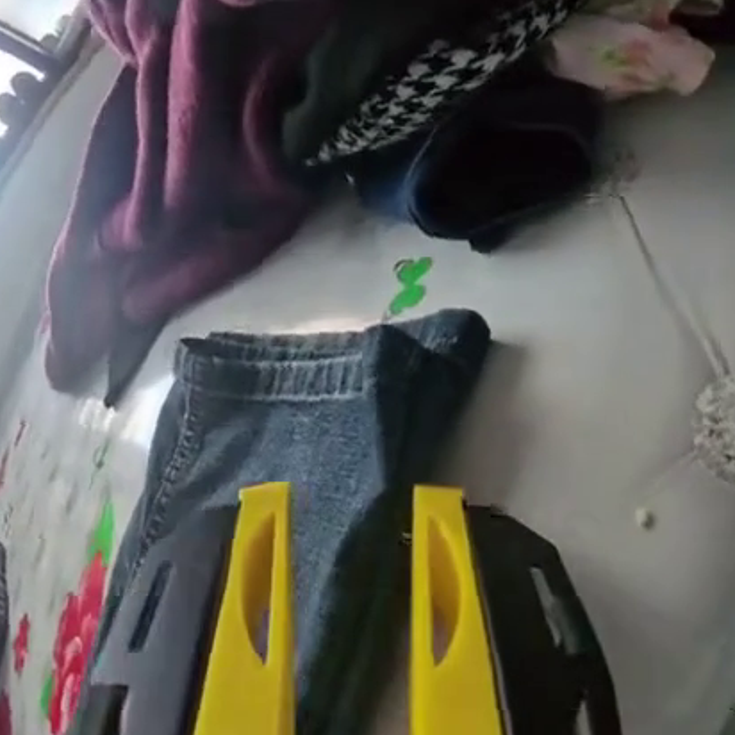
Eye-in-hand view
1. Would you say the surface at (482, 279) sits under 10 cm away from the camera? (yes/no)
no
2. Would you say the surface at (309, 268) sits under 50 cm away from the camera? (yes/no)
yes
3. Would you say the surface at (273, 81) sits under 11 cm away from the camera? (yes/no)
no
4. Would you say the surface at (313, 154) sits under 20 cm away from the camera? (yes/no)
no
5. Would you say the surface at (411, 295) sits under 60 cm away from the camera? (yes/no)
yes
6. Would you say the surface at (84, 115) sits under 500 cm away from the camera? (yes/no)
yes
